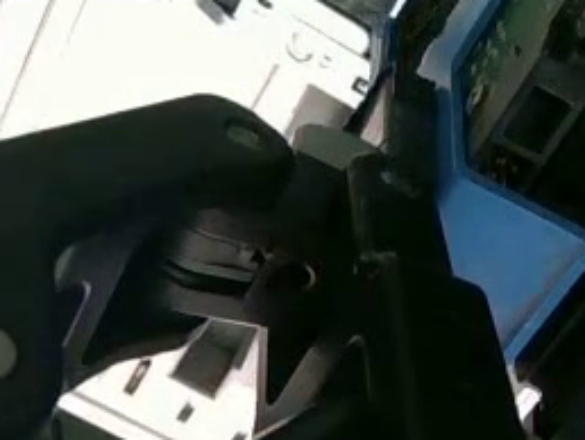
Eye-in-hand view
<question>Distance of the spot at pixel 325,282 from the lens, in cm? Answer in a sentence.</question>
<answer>Relative to the camera, the spot at pixel 325,282 sits at a depth of 11.8 centimeters.</answer>
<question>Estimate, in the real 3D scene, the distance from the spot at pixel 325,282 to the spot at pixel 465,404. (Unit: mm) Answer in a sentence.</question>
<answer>Taking depth into account, the spot at pixel 325,282 and the spot at pixel 465,404 are 40 millimeters apart.</answer>
